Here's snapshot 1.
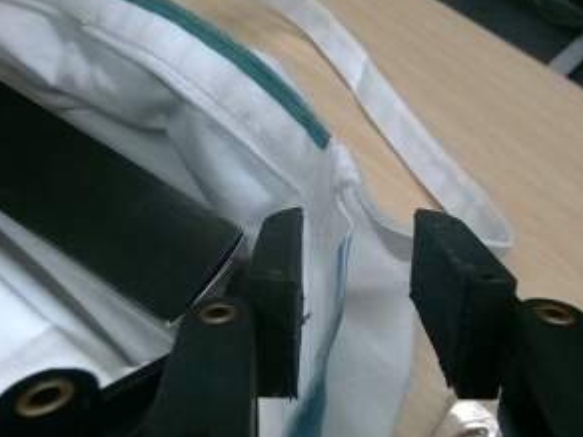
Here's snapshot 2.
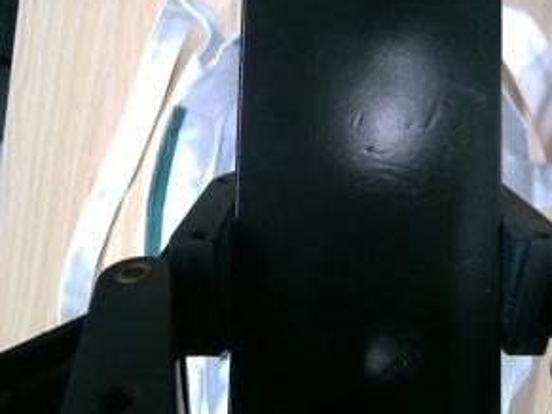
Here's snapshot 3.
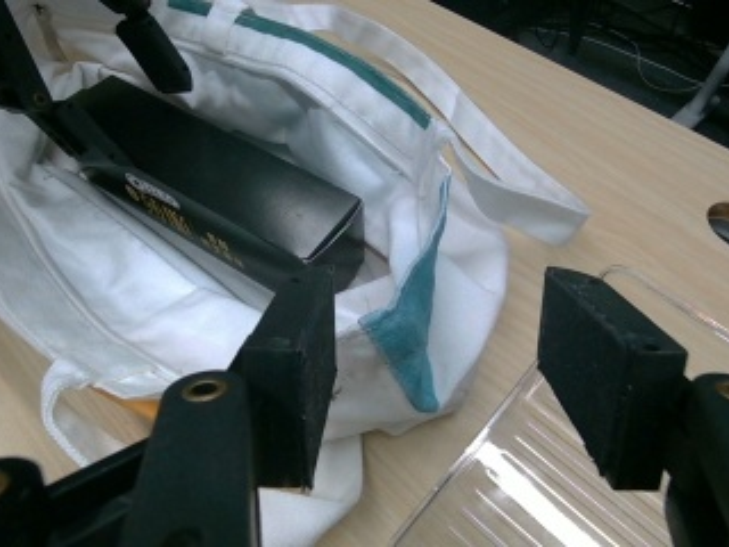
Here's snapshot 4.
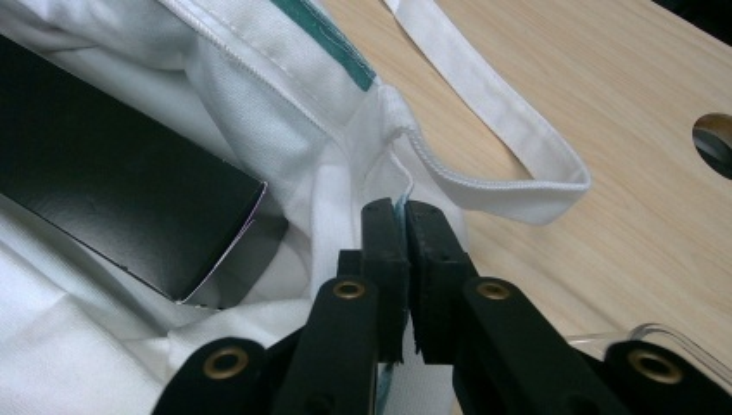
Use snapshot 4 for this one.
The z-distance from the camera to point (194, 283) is 118 millimetres.
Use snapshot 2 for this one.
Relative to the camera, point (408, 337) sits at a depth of 69 millimetres.
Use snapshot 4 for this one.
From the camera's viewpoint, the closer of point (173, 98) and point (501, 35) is point (173, 98).
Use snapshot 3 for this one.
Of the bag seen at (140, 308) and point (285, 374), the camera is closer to point (285, 374).
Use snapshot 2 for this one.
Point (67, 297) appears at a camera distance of 347 millimetres.
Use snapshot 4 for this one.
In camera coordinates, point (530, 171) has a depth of 210 millimetres.
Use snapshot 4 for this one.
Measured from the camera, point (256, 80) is 138 millimetres away.
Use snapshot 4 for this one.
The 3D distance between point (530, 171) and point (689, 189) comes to 96 millimetres.
